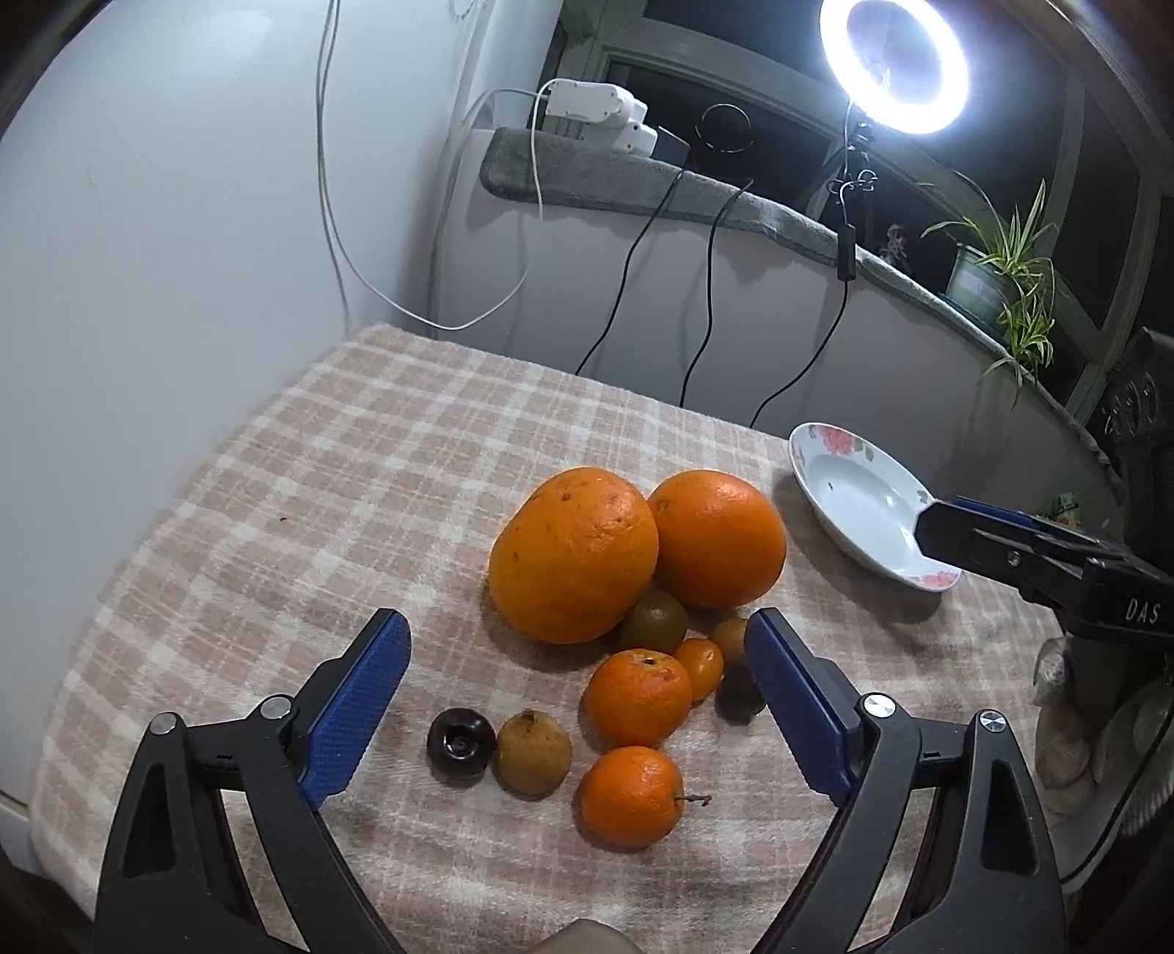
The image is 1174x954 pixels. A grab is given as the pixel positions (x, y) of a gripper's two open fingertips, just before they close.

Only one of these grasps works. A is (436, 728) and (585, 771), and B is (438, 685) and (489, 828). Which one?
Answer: B

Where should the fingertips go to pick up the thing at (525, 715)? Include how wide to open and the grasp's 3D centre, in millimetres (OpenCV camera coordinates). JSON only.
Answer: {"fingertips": [[486, 815], [509, 690]], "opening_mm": 50, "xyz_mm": [-28, 92, 137]}

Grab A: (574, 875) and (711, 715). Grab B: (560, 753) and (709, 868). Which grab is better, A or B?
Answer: A

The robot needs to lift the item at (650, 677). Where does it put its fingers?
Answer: [[536, 689], [708, 777]]

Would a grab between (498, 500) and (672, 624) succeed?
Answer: Yes

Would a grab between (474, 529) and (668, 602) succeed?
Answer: Yes

